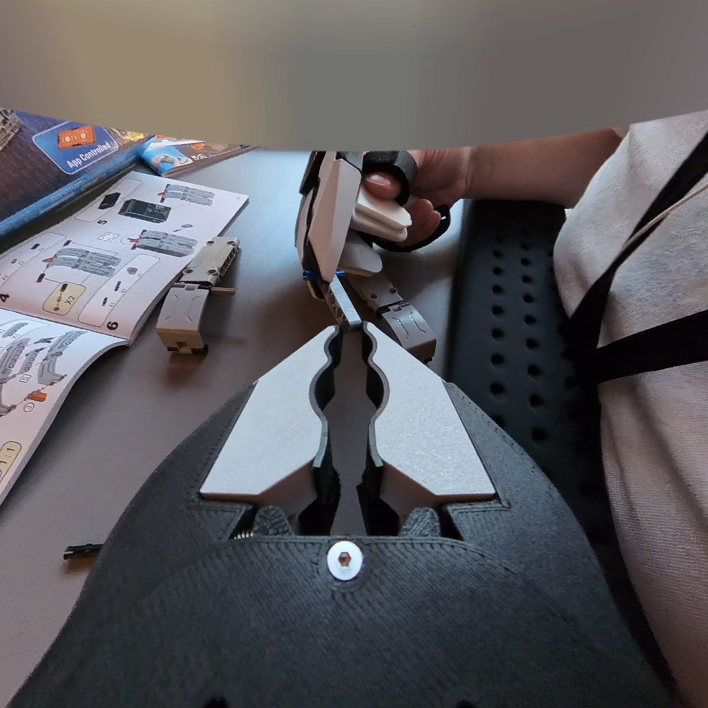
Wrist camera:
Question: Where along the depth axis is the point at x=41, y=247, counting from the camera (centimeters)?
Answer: The estimated depth of the point at x=41, y=247 from the camera is 22.6 cm.

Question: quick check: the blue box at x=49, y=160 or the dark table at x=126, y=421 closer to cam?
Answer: Of the two, the blue box at x=49, y=160 and the dark table at x=126, y=421, the one nearest the camera is the dark table.

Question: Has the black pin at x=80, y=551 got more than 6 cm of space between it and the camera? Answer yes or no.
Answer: yes

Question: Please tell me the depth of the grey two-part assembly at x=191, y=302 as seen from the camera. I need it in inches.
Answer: The grey two-part assembly at x=191, y=302 lies at roughly 7.5 in from the camera.

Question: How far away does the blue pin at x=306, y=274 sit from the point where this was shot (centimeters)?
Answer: The distance from the camera to the blue pin at x=306, y=274 is 15.6 cm.

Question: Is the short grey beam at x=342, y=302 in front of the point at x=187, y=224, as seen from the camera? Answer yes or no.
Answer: yes

